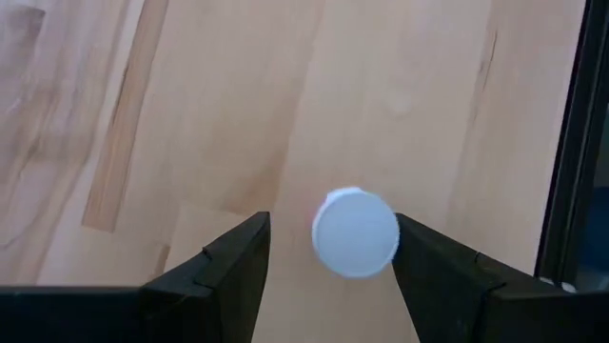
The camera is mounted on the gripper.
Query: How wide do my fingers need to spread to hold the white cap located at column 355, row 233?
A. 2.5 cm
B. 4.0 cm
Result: A.
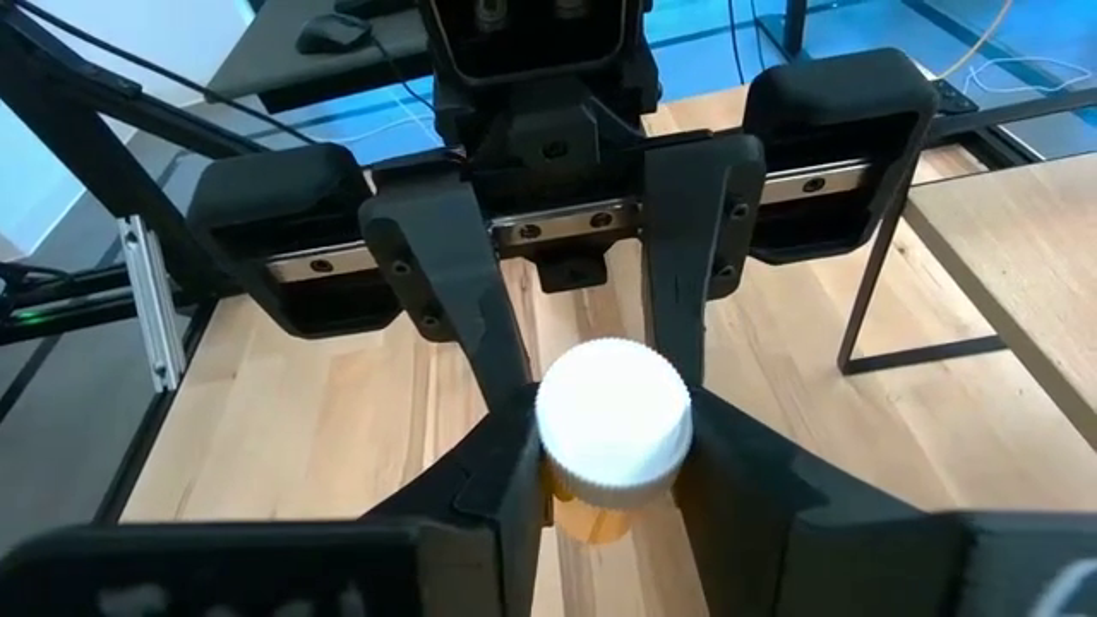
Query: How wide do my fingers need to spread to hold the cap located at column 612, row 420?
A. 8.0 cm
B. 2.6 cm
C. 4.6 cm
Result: B.
